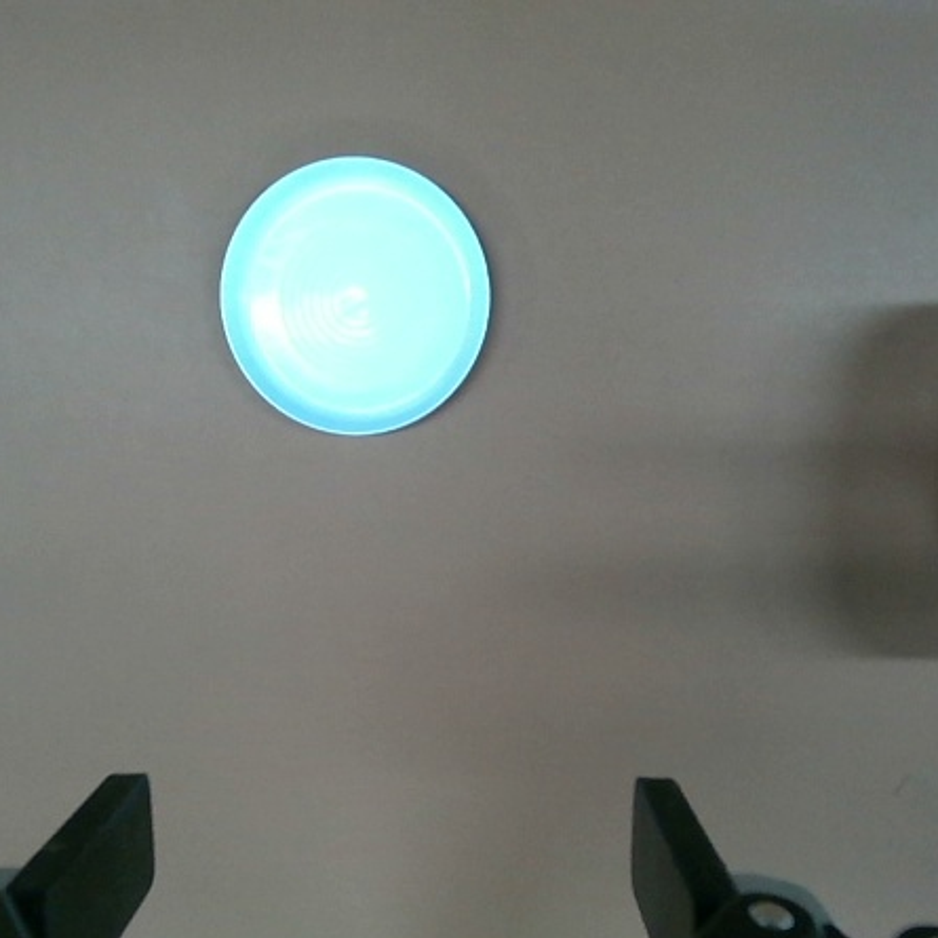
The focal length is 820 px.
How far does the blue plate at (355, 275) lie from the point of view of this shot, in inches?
I'd say 22.3 inches.
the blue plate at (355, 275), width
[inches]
Something like 7.2 inches.
